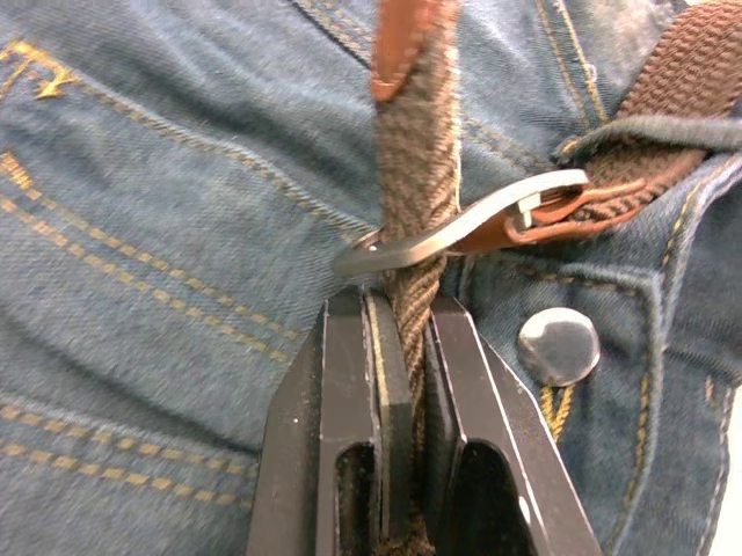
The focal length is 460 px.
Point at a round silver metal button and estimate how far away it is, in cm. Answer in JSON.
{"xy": [559, 345], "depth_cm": 9.3}
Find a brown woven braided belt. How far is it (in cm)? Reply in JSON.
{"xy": [416, 198], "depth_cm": 7.1}
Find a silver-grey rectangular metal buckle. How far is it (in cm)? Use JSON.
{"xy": [464, 226], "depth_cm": 7.0}
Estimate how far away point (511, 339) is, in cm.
9.6
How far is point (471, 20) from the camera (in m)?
0.159
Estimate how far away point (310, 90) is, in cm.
12.4
